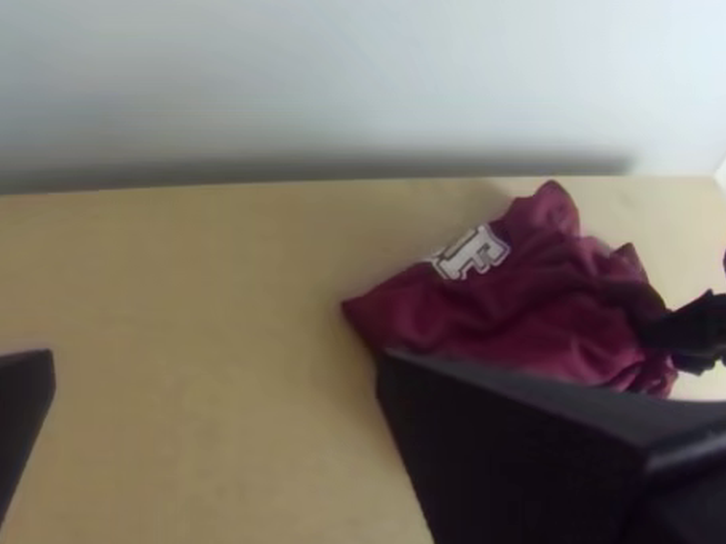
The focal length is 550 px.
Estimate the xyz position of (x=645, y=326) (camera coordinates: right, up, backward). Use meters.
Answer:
(0.257, -0.051, -0.447)

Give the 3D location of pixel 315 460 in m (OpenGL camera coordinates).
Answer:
(-0.028, -0.128, -0.361)

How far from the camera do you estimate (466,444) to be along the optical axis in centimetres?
8.1

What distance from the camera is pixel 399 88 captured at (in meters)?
0.609

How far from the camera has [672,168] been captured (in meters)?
0.980

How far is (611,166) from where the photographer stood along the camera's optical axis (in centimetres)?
89.3

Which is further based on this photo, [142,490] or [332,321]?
[332,321]

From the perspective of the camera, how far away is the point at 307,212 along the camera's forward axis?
49.9cm

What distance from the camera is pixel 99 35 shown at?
43.0 centimetres

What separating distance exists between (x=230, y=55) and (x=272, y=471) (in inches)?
15.15

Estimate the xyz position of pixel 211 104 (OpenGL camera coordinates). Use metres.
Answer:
(-0.154, 0.175, -0.540)

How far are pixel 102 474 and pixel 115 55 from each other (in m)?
0.376

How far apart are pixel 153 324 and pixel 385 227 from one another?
23.2 cm

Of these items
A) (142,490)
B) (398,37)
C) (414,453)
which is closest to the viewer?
(414,453)

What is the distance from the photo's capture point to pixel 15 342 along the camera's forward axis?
340mm

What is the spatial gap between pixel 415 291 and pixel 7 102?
1.420 ft

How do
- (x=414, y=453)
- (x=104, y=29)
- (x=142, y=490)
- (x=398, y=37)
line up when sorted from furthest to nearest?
(x=398, y=37) > (x=104, y=29) > (x=142, y=490) > (x=414, y=453)

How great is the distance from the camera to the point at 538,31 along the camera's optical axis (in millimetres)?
603

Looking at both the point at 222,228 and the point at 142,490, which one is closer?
the point at 142,490

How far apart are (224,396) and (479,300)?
228 millimetres

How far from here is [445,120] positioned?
0.675m

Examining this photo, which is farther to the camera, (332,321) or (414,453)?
(332,321)

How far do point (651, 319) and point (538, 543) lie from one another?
0.447 meters
